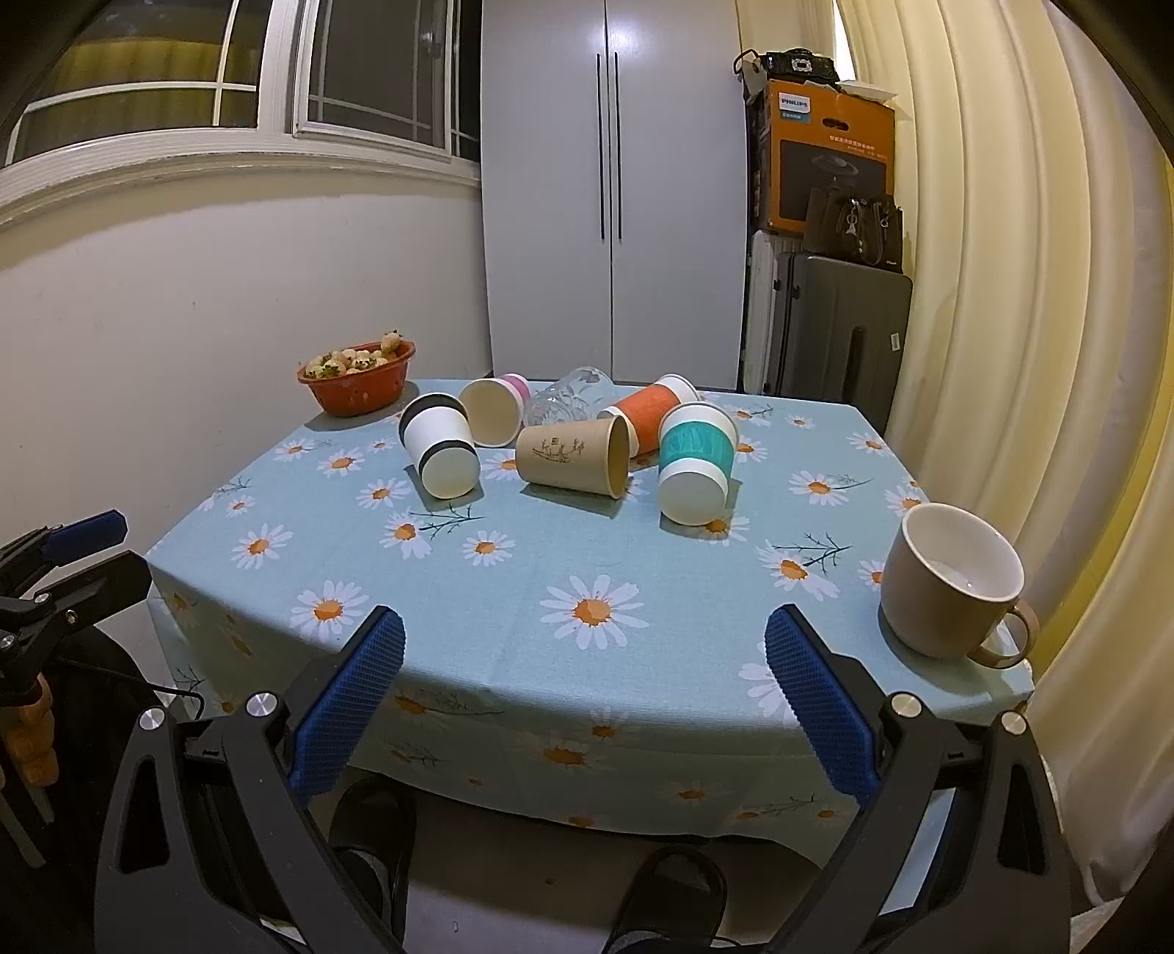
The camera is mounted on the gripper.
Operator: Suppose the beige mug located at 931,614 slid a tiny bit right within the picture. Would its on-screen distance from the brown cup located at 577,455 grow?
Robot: yes
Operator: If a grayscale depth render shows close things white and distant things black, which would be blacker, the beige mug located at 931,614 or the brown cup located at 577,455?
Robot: the brown cup
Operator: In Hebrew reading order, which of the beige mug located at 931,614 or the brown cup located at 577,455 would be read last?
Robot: the brown cup
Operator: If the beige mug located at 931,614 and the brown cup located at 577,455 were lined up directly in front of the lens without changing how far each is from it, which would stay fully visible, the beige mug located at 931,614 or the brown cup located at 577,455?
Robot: the beige mug
